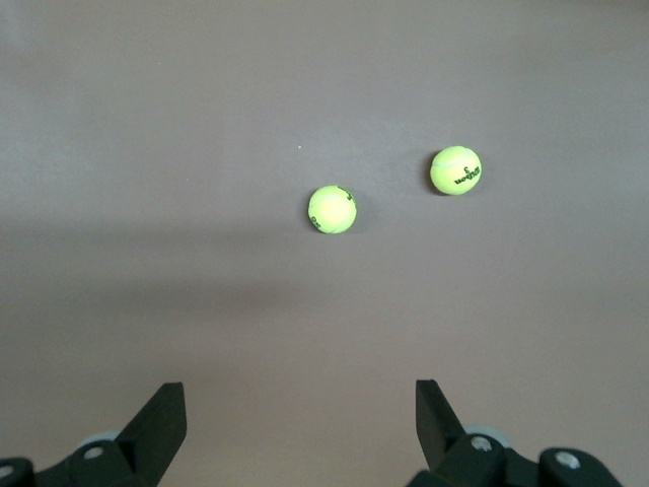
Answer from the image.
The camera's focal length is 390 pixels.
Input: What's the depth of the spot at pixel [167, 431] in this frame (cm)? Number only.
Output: 13.3
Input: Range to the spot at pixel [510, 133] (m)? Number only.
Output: 0.591
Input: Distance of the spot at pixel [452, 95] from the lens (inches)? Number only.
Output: 22.8
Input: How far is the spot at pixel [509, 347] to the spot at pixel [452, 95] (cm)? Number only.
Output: 40.6
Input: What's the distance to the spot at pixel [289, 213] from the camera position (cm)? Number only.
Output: 58.6
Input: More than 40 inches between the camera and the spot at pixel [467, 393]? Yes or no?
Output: no
